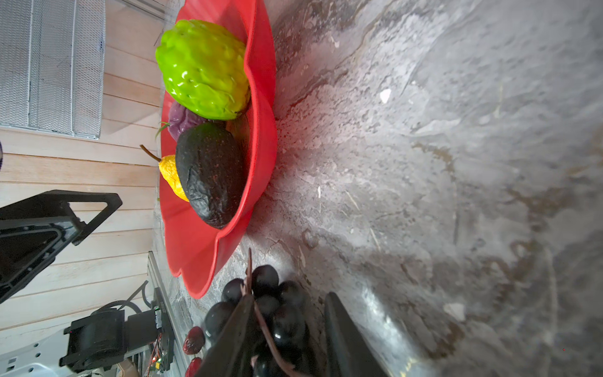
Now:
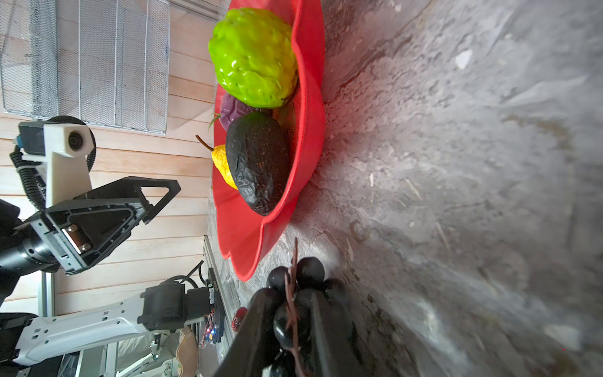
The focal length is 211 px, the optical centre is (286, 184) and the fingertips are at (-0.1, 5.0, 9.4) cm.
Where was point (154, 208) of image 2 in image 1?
[88, 226]
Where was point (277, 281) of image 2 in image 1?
[233, 294]
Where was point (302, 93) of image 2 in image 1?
[254, 110]
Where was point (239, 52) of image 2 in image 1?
[190, 64]
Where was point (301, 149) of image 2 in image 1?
[255, 163]
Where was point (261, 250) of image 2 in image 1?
[216, 264]
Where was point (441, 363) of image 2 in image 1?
[377, 348]
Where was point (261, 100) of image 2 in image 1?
[214, 112]
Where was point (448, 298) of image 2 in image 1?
[381, 292]
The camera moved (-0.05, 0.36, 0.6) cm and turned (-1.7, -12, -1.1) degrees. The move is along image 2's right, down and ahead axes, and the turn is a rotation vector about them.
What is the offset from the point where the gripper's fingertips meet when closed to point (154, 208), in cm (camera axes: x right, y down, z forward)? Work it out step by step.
Same point in image 1: (88, 226)
Lens distortion: small
Without the rotation = (88, 226) rotated by (1.7, 12, 1.1) degrees = (158, 211)
Disparity in x = 158 - 154 = 4 px, too small to triangulate
Estimated depth ≈ 29.0 cm
Right of the camera ≈ -18.1 cm
Down from the camera ≈ 3.0 cm
Offset = (right, down, depth) - fingertips = (-18.1, 3.0, 29.0) - (-0.1, 5.0, 9.4) = (-18.0, -2.0, 19.6) cm
Between the fingers? no
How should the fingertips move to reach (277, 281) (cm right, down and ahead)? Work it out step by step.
Same point in image 1: (233, 294)
Lens distortion: small
Without the rotation = (233, 294) rotated by (1.7, 12, 1.1) degrees = (277, 282)
Disparity in y = 282 - 281 = 1 px, too small to triangulate
Estimated depth ≈ 11.2 cm
Right of the camera ≈ -0.5 cm
Down from the camera ≈ 4.8 cm
Offset = (right, down, depth) - fingertips = (-0.5, 4.8, 11.2) - (-0.1, 5.0, 9.4) = (-0.4, -0.2, 1.8) cm
Between the fingers? no
